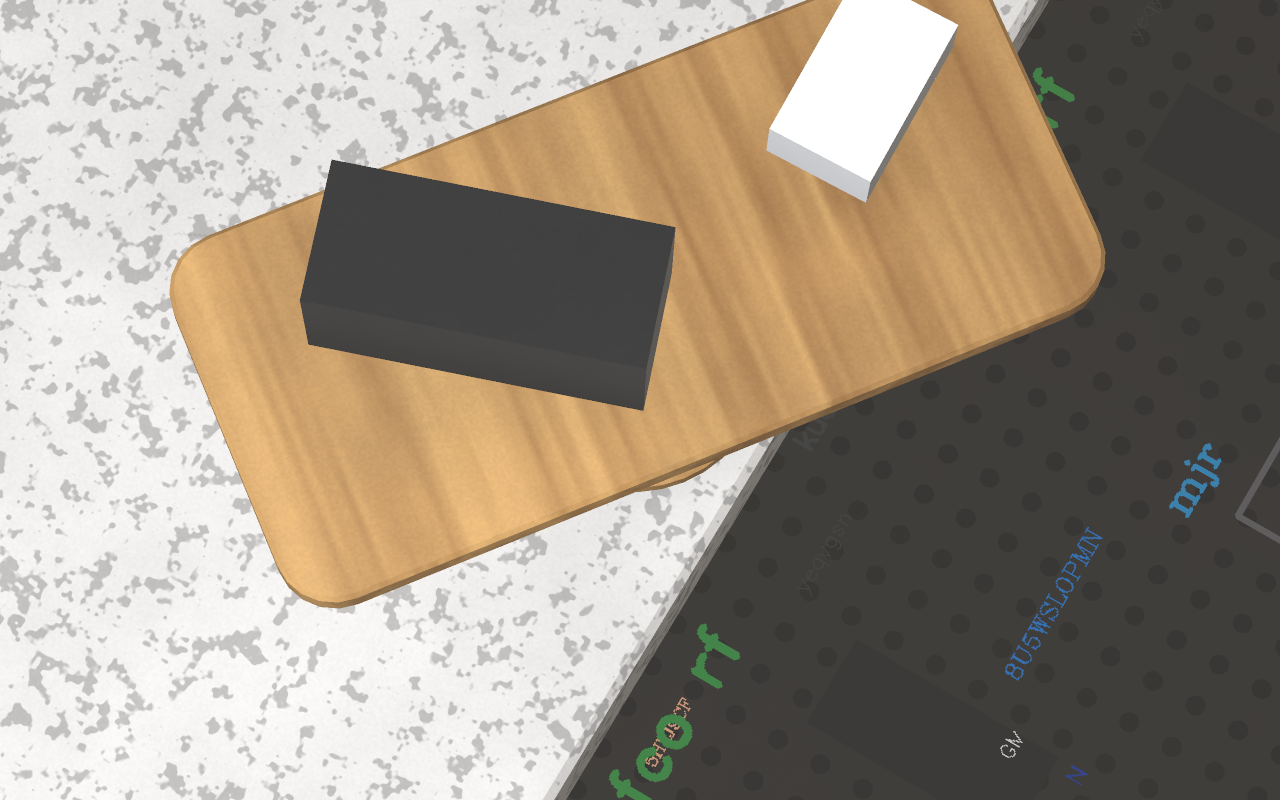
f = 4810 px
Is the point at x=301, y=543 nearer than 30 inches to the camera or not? No
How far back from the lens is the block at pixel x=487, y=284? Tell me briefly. Roughly 38.0 inches.
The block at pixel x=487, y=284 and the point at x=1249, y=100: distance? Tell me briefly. 39.2 inches or so.
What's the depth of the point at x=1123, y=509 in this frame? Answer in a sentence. The point at x=1123, y=509 sits about 73.8 inches away.
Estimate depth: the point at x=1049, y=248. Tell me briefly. Roughly 39.6 inches from the viewpoint.
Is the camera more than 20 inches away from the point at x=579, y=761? Yes
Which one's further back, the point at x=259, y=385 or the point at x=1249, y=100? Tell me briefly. Probably the point at x=1249, y=100.
